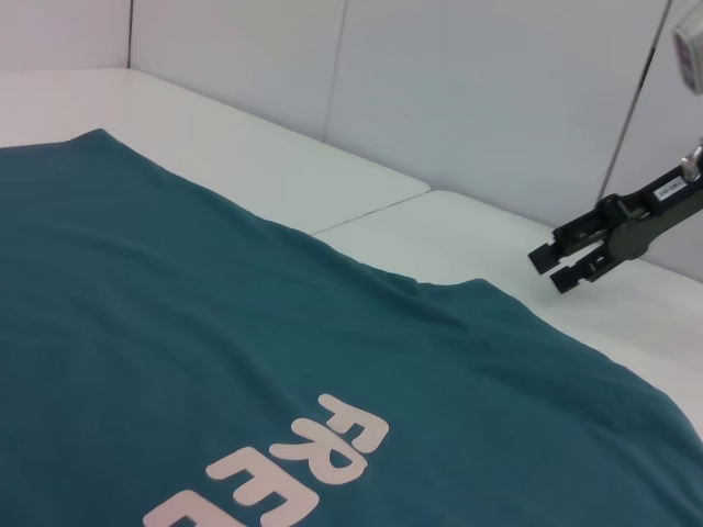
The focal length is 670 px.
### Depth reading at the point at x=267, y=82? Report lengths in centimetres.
99.0

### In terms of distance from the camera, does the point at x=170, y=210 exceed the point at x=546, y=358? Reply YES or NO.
YES.

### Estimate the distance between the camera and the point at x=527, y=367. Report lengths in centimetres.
48.0

